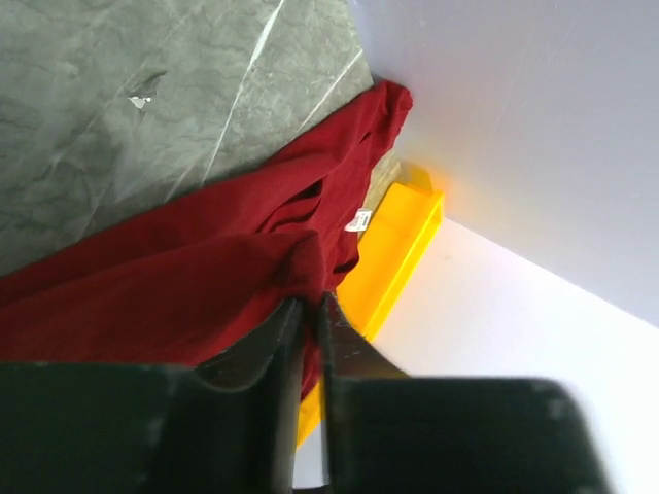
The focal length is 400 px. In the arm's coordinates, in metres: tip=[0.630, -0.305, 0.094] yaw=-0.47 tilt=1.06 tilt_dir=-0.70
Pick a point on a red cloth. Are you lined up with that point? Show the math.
Red cloth: pixel (177, 282)
Spot straight below the gripper: (231, 252)
Error right in the image ≈ -0.019 m
Error up in the image ≈ -0.006 m
Image right, in the arm's axes = (cos(yaw), sin(yaw)) = (cos(-0.47), sin(-0.47)) = (0.892, -0.453)
Image up, in the arm's axes = (-sin(yaw), cos(yaw)) = (0.453, 0.892)
Move = error right * image right + error up * image up = -0.019 * (0.892, -0.453) + (-0.006) * (0.453, 0.892) = (-0.020, 0.003) m
New position = tip + move = (0.630, -0.305) + (-0.020, 0.003) = (0.610, -0.302) m
Distance to move = sqrt((-0.020)^2 + 0.003^2) = 0.02022 m
Lined up (within 0.02 m)? 0.02022 >= 0.02, so no
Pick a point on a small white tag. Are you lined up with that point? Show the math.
Small white tag: pixel (362, 226)
Spot straight below the gripper: (231, 252)
Error right in the image ≈ 0.149 m
Error up in the image ≈ -0.198 m (measured in the arm's xy plane; from this camera angle, the point appears above the landing spot)
Image right, in the arm's axes = (cos(yaw), sin(yaw)) = (cos(-0.47), sin(-0.47)) = (0.892, -0.453)
Image up, in the arm's axes = (-sin(yaw), cos(yaw)) = (0.453, 0.892)
Move = error right * image right + error up * image up = 0.149 * (0.892, -0.453) + (-0.198) * (0.453, 0.892) = (0.043, -0.244) m
New position = tip + move = (0.630, -0.305) + (0.043, -0.244) = (0.673, -0.549) m
Distance to move = sqrt(0.043^2 + (-0.244)^2) = 0.248 m
Lined up (within 0.02 m)? 0.248 >= 0.02, so no
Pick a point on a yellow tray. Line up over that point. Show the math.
Yellow tray: pixel (406, 220)
Spot straight below the gripper: (231, 252)
Error right in the image ≈ 0.216 m
Error up in the image ≈ -0.257 m (measured in the arm's xy plane; from this camera angle, the point appears above the landing spot)
Image right, in the arm's axes = (cos(yaw), sin(yaw)) = (cos(-0.47), sin(-0.47)) = (0.892, -0.453)
Image up, in the arm's axes = (-sin(yaw), cos(yaw)) = (0.453, 0.892)
Move = error right * image right + error up * image up = 0.216 * (0.892, -0.453) + (-0.257) * (0.453, 0.892) = (0.076, -0.327) m
New position = tip + move = (0.630, -0.305) + (0.076, -0.327) = (0.706, -0.632) m
Distance to move = sqrt(0.076^2 + (-0.327)^2) = 0.336 m
Lined up already (within 0.02 m)? 0.336 >= 0.02, so no
